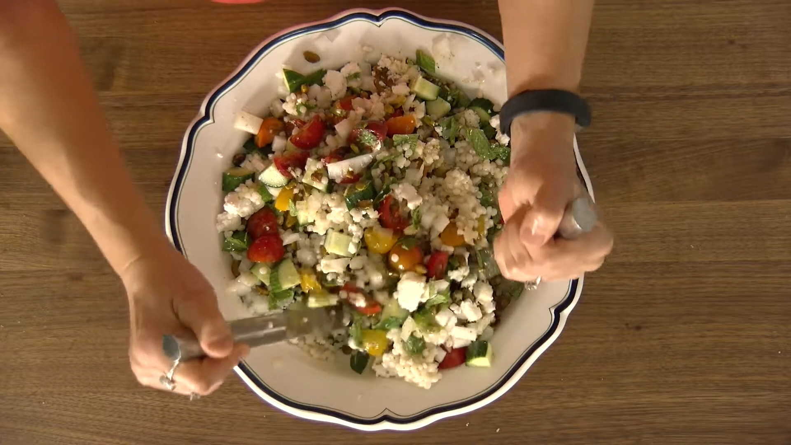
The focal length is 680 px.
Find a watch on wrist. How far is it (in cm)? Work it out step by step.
Location: (545, 105)
Edge pixels: (500, 110), (588, 105)
Apparent size = √((588 − 500)² + (110 − 105)²) = 88 px
Physical size ≈ 6.3 cm
Distance = focal length × physical size ÷ apparent size = 680 × 6.3 ÷ 88 = 48.7 cm
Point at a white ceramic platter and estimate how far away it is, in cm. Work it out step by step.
Location: (207, 195)
Edge pixels: (293, 28), (416, 427)
Apparent size = √((416 − 293)² + (427 − 28)²) = 418 px
Physical size ≈ 38.0 cm
Distance = focal length × physical size ÷ apparent size = 680 × 38.0 ÷ 418 = 61.8 cm
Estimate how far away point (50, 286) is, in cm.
65.7
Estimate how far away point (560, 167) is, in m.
0.476
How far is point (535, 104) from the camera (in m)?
0.488
